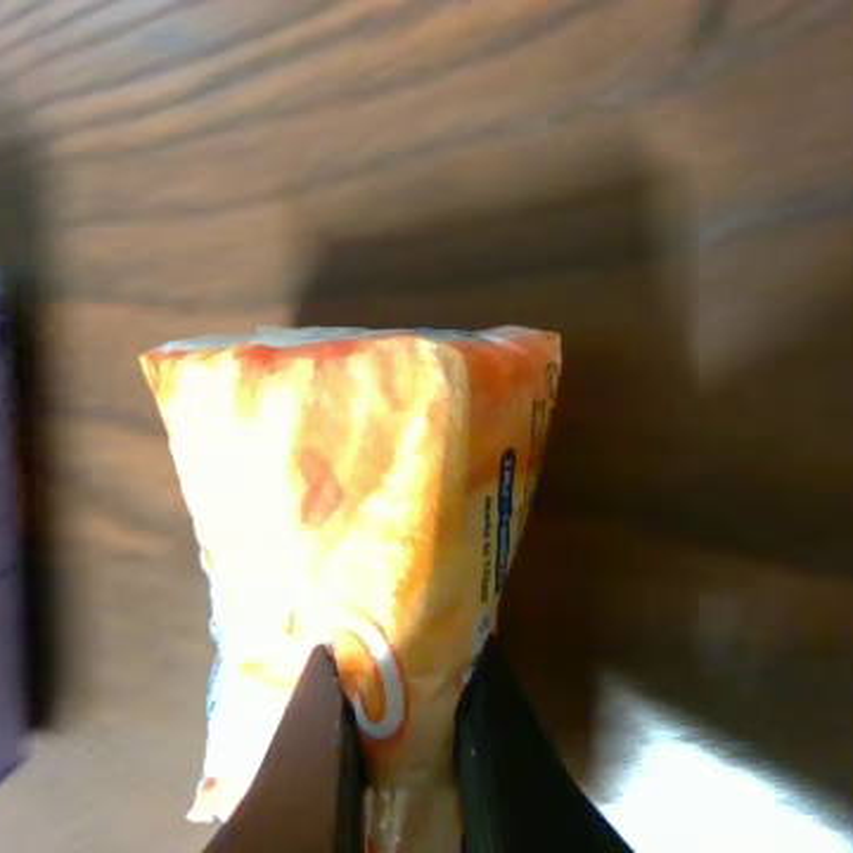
Could you work out how far sideways the hand needs to shift to line up with the packet at pixel (356, 434)?
0.3 cm left
Is moving up or moving down in the wrist cam view what aims the gripper at the packet at pixel (356, 434)?
Up
What's the depth to the packet at pixel (356, 434)?
7.3 cm
